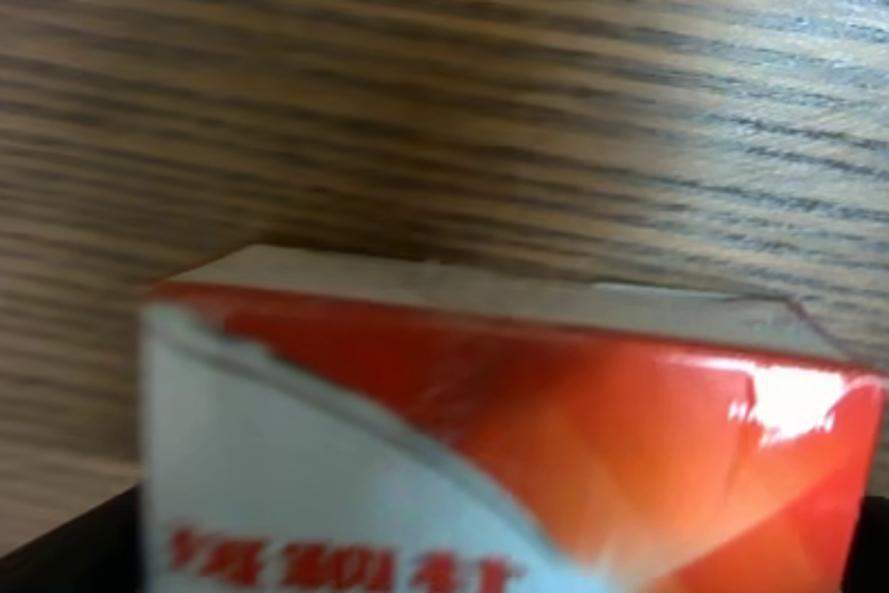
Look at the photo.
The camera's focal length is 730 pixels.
(1) Is the red packet less than 5 cm from where the fingers end? Write 1 for yes and 0 for no.
Solution: 1
